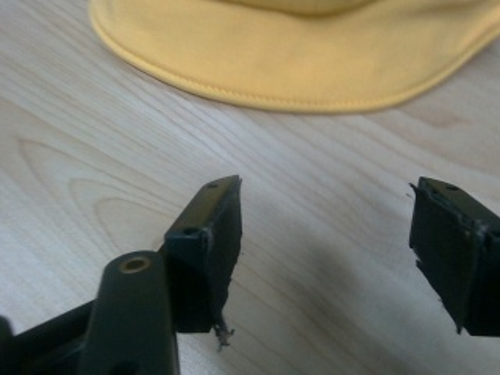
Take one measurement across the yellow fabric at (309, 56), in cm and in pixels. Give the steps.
Actual size ≈ 16.7 cm
Endpoints: (122, 56), (469, 56)
Apparent size = 469 − 122 = 347 px
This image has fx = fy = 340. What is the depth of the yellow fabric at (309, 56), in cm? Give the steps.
Distance = focal length × actual size / apparent size = 340 × 16.7 / 347 = 16.4 cm
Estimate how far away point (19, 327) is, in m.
0.115
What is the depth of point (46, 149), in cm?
14.3
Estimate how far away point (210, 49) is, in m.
0.151
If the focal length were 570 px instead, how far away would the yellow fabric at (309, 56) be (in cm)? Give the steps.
Distance = focal length × actual size / apparent size = 570 × 16.7 / 347 = 27.4 cm
